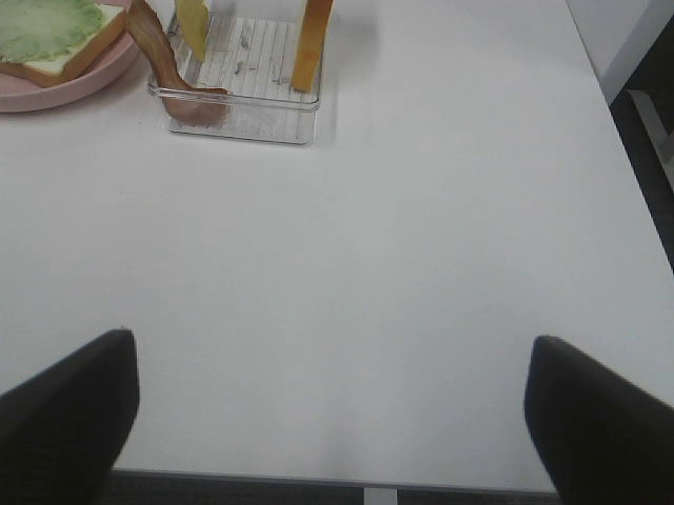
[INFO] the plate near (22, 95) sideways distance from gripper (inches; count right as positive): -9.3
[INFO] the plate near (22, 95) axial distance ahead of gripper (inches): 12.8
